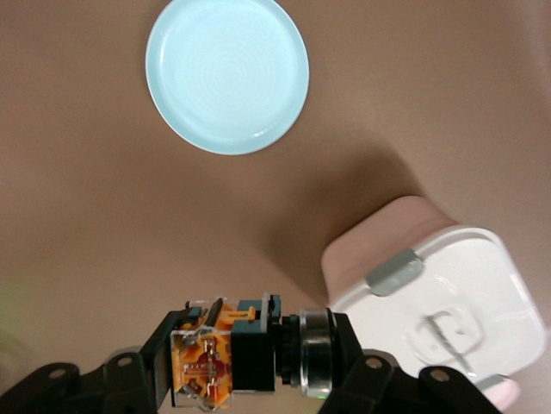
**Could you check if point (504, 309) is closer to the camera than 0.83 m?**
yes

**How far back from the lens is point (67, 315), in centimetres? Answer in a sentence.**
Along the camera's viewing axis, point (67, 315) is 55 cm out.

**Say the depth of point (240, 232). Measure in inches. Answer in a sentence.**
From where the picture was taken, point (240, 232) is about 20 in away.

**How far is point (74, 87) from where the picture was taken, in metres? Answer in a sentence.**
Point (74, 87) has a depth from the camera of 0.39 m.

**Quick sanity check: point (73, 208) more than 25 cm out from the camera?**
yes

